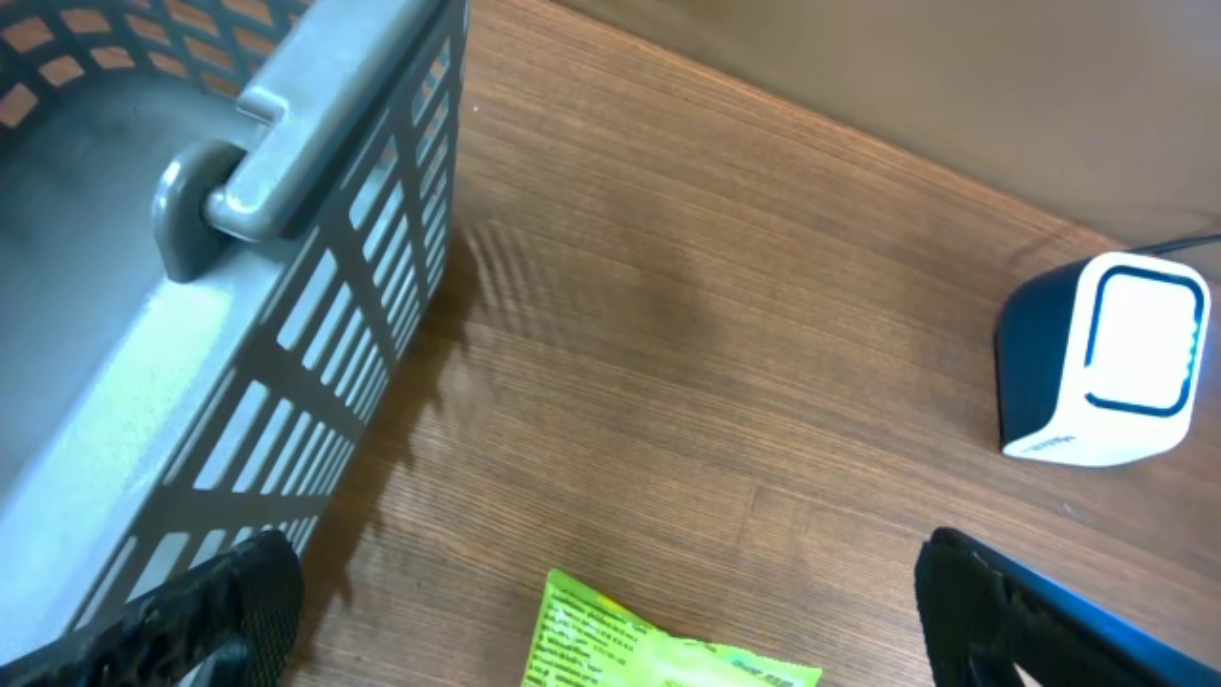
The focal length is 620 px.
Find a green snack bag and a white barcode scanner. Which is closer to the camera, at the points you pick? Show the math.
Green snack bag: pixel (596, 647), depth ≈ 30.8 cm
White barcode scanner: pixel (1103, 321), depth ≈ 35.8 cm
Compare the depths: 30.8 < 35.8
Closer to the camera: green snack bag
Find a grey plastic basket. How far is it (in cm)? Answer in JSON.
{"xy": [226, 226], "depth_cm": 11.7}
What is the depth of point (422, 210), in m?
0.234
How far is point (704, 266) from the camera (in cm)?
41.5
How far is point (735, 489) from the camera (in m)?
0.375
